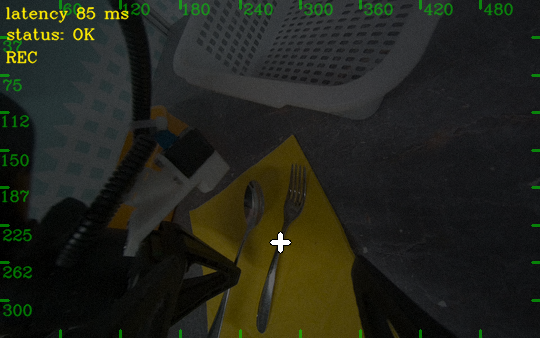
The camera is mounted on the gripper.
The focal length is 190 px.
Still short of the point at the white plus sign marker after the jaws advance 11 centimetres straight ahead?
no
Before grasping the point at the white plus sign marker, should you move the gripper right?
yes
